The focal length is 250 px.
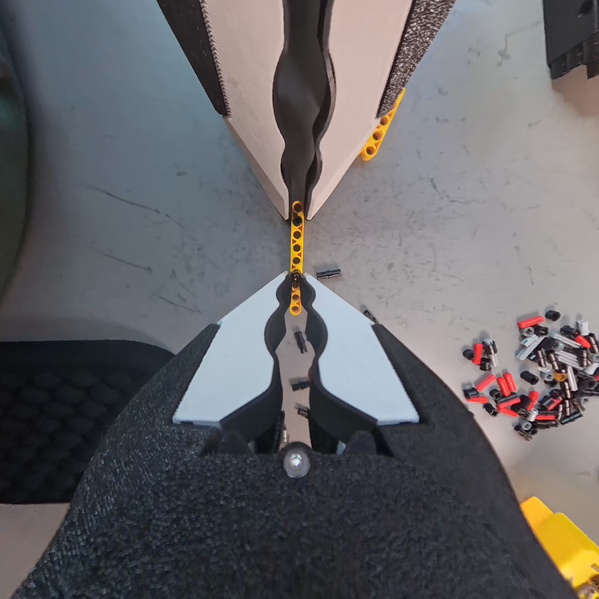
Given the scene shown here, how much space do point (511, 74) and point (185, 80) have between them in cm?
18.3

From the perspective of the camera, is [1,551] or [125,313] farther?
[1,551]

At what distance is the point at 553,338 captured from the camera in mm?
184

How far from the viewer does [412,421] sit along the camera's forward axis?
0.064m

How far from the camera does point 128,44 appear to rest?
13.3 cm

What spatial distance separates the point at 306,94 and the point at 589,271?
22.3 centimetres

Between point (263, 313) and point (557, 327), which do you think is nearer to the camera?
point (263, 313)

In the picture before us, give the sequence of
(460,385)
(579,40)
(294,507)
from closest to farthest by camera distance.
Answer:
1. (294,507)
2. (579,40)
3. (460,385)

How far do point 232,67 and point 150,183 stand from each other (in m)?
0.093

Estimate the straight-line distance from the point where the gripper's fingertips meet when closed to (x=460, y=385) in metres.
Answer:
0.157

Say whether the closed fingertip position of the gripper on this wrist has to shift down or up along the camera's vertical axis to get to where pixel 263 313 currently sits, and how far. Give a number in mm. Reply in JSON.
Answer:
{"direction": "down", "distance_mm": 20}

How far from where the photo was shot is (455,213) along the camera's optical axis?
162 mm

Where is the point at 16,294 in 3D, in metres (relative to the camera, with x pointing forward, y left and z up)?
(0.165, 0.186, 0.004)

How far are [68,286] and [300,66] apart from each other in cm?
19.6

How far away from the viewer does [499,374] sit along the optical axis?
0.639 feet

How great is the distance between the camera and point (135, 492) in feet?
0.164

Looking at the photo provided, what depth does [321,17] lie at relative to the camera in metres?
0.082

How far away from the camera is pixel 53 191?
0.492 ft

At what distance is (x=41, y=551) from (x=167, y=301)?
27.0cm

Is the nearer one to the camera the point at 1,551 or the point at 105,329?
the point at 105,329

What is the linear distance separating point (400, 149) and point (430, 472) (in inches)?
6.45

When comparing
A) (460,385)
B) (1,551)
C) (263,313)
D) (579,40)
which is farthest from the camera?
(1,551)

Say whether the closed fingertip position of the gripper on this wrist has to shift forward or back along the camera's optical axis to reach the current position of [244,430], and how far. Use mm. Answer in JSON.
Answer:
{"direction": "back", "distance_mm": 86}

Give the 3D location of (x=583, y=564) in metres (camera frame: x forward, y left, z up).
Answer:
(0.176, -0.200, -0.186)

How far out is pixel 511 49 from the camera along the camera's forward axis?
5.51 inches

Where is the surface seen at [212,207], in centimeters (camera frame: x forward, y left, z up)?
(15.6, 5.4, 5.7)

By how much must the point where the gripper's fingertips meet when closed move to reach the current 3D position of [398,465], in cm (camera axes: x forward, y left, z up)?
(-10.2, -2.0, -4.8)
